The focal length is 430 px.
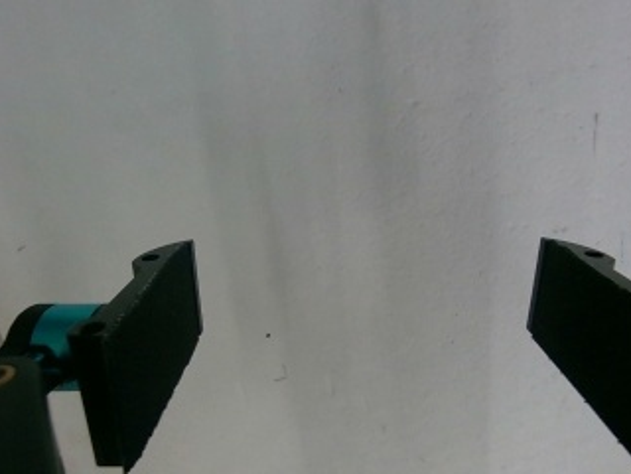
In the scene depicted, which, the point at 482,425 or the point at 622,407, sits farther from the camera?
the point at 482,425

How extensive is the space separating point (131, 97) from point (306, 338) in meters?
0.108

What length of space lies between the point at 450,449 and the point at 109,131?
0.629 feet

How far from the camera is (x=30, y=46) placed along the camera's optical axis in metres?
0.135

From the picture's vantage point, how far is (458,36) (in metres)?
0.147

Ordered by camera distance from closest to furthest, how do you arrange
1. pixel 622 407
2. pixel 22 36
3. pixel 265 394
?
pixel 622 407, pixel 22 36, pixel 265 394

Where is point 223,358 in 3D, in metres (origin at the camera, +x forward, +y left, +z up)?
(0.170, 0.036, -0.048)

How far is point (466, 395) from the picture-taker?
0.186 meters

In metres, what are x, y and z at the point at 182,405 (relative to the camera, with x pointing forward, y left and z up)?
(0.173, 0.054, -0.068)

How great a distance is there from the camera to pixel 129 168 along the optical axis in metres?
0.147

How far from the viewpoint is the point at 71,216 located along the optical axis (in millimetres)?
150

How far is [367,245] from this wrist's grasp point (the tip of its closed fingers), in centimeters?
5.2

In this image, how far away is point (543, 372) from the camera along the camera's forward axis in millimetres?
187

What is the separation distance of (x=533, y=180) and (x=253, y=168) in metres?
0.106

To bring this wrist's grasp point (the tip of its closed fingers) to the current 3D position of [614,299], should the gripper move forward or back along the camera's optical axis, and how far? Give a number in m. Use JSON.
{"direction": "back", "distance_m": 0.035}

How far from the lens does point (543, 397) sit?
191 mm

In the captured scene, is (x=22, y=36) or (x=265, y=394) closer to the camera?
(x=22, y=36)

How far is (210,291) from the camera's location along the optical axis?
0.530ft

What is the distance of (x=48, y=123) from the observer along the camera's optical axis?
0.464ft

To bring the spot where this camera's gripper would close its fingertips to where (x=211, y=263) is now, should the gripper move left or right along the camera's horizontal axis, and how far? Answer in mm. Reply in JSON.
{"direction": "left", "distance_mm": 48}

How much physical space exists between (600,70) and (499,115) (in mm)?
41

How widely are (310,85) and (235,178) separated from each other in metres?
0.041

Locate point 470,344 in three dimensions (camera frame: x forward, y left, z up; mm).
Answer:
(180, -65, -45)

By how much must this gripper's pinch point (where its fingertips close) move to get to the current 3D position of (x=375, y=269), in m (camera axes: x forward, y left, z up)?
(0.054, -0.014, -0.006)

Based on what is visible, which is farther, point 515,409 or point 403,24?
point 515,409

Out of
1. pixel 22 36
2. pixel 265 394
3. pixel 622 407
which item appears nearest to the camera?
pixel 622 407

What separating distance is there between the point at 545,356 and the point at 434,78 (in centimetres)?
12.8
